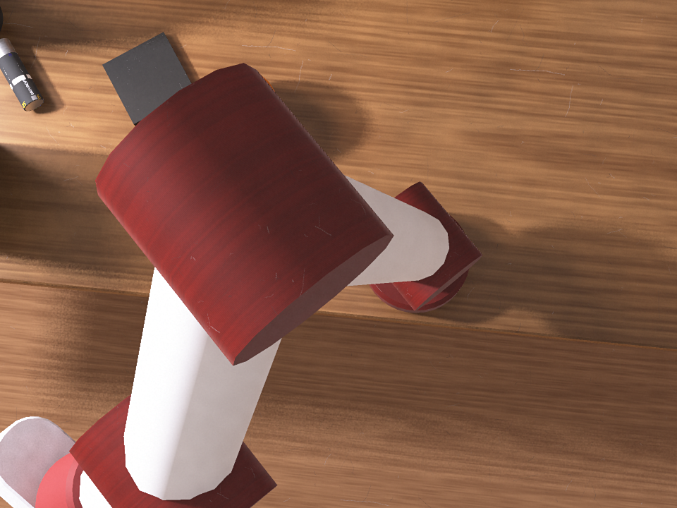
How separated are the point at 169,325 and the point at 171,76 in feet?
2.220

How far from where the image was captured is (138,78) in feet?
3.552

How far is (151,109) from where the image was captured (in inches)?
42.45

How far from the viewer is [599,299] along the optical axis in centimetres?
104.6

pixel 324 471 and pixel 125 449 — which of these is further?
pixel 324 471

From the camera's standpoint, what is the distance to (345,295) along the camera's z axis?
1.056 metres

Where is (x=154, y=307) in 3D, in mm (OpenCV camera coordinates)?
(-72, 21, 448)

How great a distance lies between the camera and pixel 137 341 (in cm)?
187.8

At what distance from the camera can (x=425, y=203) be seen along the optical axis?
936 mm

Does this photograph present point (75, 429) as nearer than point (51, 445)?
No

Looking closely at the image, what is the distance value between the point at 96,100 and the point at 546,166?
43.0cm

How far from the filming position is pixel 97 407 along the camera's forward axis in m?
1.866

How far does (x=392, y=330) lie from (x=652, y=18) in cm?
88.3

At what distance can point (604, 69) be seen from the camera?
42.27 inches

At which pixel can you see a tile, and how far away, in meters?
(147, 76), 1.083 meters

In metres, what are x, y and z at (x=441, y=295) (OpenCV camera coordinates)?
(0.091, 0.037, 1.017)

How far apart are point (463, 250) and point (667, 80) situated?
29.6 centimetres
